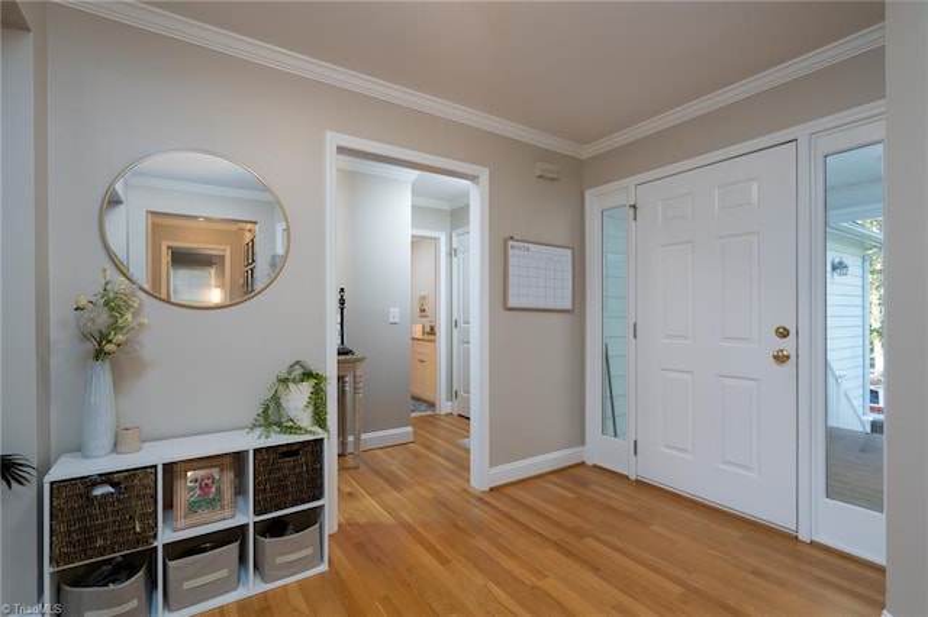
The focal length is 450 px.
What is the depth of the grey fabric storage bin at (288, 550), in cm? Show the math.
Edges: (319, 508), (263, 582)
True size ≈ 40.8 cm
Size in the image = √((319 - 263)² + (582 - 508)²) = 93 px
Depth = focal length · true size / size in the image = 450 · 40.8 / 93 = 197.4 cm
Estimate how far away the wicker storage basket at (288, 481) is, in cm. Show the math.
Edges: (322, 439), (255, 515)
True size ≈ 44.9 cm
Size in the image = √((322 - 255)² + (515 - 439)²) = 101 px
Depth = focal length · true size / size in the image = 450 · 44.9 / 101 = 200.0 cm
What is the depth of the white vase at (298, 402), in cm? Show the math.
Edges: (304, 382), (304, 428)
True size ≈ 21.7 cm
Size in the image = 428 - 382 = 46 px
Depth = focal length · true size / size in the image = 450 · 21.7 / 46 = 212.3 cm
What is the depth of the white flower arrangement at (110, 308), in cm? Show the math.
Edges: (101, 268), (137, 340)
True size ≈ 31.7 cm
Size in the image = √((137 - 101)² + (340 - 268)²) = 80 px
Depth = focal length · true size / size in the image = 450 · 31.7 / 80 = 178.3 cm
